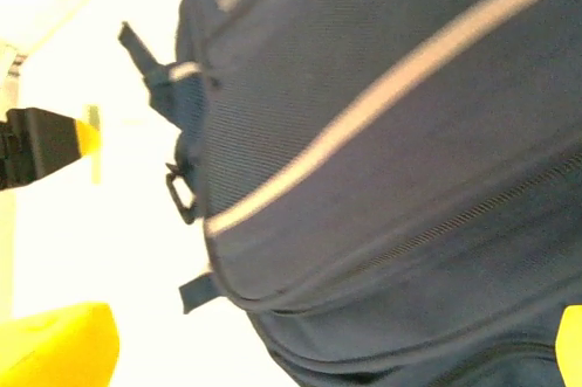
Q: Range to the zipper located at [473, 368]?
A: Around 19.6 cm.
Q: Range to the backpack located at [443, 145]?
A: Around 16.3 cm.
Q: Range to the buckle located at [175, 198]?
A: Around 41.4 cm.
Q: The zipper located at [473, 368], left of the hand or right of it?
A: Should be right.
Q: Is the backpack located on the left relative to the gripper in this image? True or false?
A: false
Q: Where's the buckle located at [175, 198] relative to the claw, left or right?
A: left
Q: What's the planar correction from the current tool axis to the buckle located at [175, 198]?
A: Shift 14.9 cm left and 15.2 cm down.
